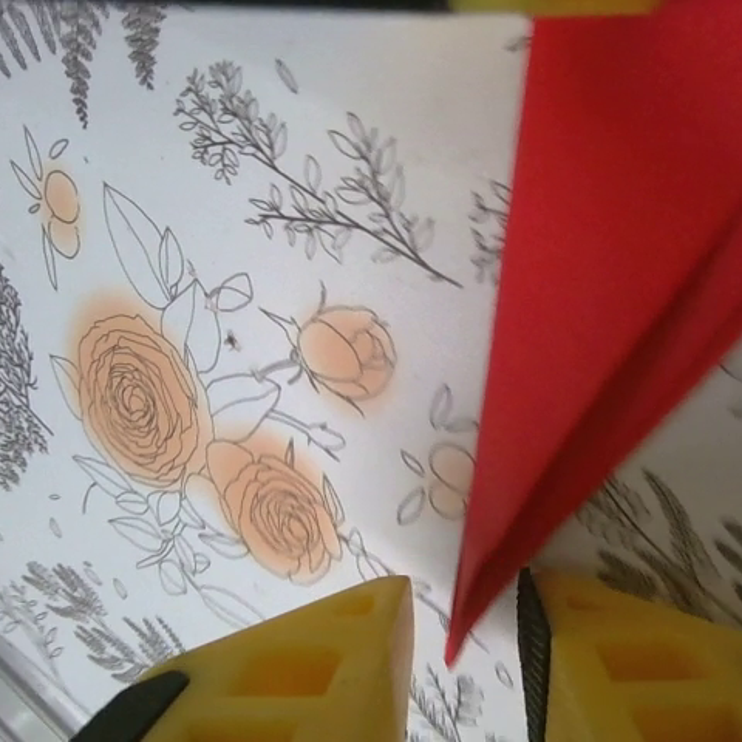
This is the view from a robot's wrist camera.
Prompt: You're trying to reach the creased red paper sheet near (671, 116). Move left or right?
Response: right

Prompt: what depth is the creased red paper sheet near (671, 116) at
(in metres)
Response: approximately 0.071 metres

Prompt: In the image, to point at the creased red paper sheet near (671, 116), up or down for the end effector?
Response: up

